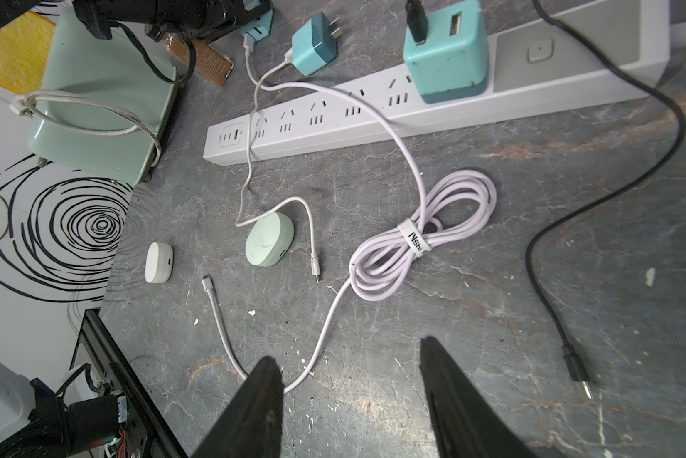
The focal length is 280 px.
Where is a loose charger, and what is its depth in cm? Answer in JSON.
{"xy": [312, 43], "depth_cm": 32.1}
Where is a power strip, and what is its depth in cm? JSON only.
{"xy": [343, 124], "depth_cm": 26.4}
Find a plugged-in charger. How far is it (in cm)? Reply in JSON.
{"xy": [445, 58], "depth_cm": 17.4}
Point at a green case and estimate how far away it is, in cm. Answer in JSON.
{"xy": [269, 241], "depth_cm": 29.9}
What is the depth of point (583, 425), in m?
0.156
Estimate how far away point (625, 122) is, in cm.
17.3
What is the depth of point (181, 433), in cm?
36.2
